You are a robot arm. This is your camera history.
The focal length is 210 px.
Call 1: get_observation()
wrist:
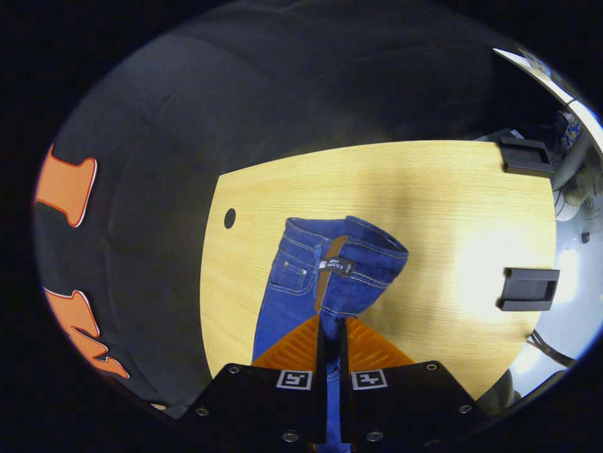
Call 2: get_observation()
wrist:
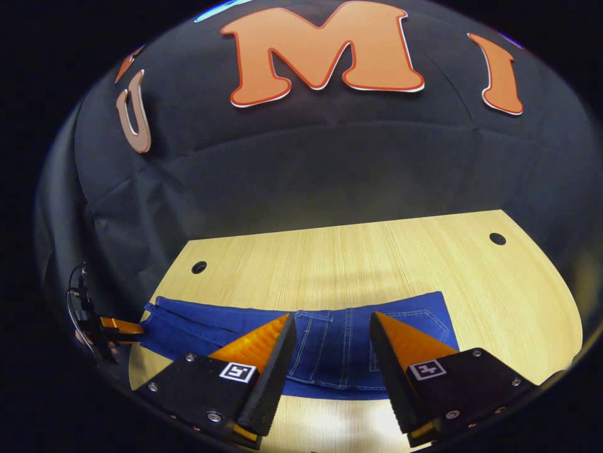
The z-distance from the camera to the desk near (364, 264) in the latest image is 434 mm.
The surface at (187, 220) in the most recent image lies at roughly 593 mm from the camera.
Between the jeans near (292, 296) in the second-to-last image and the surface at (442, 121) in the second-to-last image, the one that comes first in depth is the jeans near (292, 296) in the second-to-last image.
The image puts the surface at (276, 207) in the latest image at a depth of 517 mm.
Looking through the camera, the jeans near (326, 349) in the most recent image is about 253 mm away.
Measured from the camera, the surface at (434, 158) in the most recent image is 348 mm away.
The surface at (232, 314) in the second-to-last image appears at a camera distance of 417 mm.
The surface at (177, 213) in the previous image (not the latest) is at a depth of 492 mm.
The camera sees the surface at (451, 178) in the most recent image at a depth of 375 mm.
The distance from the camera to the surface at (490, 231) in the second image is 380 mm.
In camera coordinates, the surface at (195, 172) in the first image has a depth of 522 mm.
